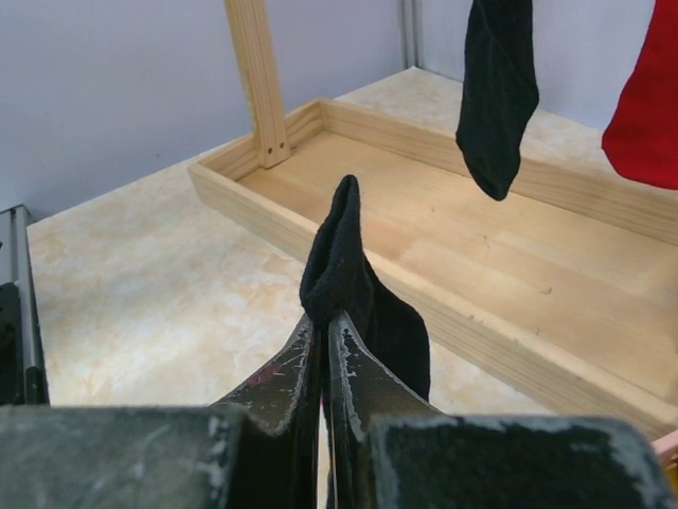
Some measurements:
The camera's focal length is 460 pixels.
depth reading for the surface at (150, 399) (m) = 0.39
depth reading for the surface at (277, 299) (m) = 0.46
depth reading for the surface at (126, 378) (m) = 0.41
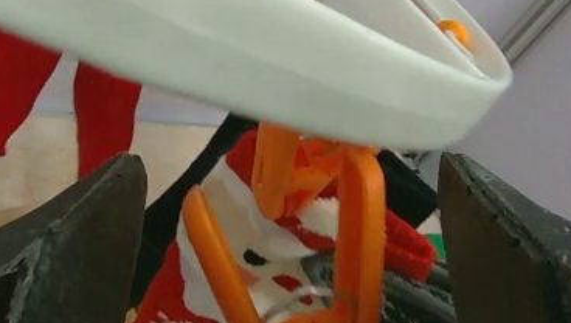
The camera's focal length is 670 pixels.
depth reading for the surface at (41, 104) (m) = 0.70
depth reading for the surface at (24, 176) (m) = 0.64
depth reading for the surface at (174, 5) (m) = 0.08
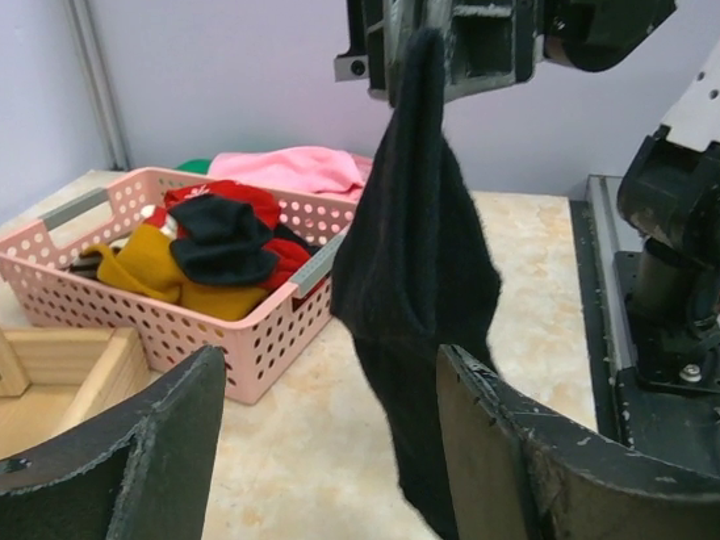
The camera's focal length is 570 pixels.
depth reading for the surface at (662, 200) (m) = 0.42
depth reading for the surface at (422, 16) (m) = 0.16
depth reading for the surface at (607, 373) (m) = 0.45
